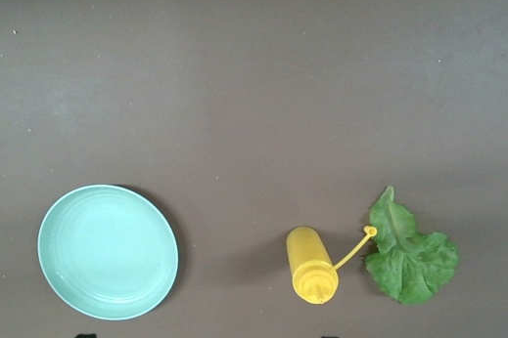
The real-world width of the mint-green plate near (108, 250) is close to 0.197 m.
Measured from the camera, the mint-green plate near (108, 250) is 0.542 m away.
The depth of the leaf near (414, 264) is 0.518 m.
